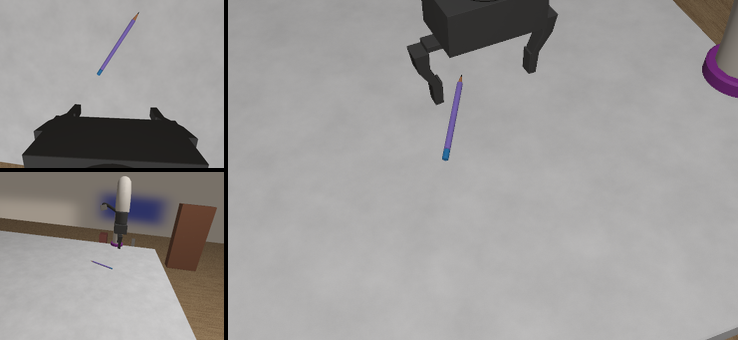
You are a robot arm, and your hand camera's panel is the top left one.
horizontal and vertical end effector correction for the pen: 0.2 cm right, 8.3 cm up
remaining stroke from fingertips to the pen: 11.1 cm
